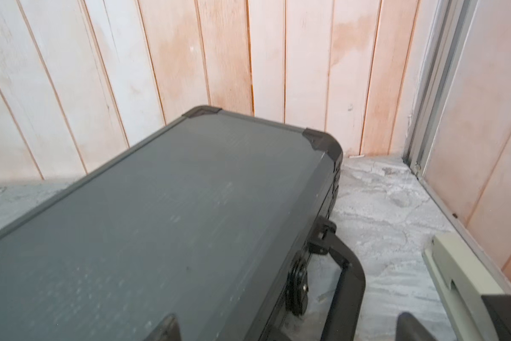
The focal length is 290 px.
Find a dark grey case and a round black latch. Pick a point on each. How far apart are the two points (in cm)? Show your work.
Dark grey case: at (180, 233), depth ≈ 21.9 cm
Round black latch: at (296, 280), depth ≈ 23.8 cm
Offset across the image ≈ 9.8 cm
Depth offset = 23.8 - 21.9 = 1.9 cm
Distance = √(offset across the image² + depth offset²) = √(9.8² + 1.9²) = 10.0 cm
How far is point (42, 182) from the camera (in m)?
0.444
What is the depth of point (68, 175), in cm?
48.6
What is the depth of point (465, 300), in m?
0.254
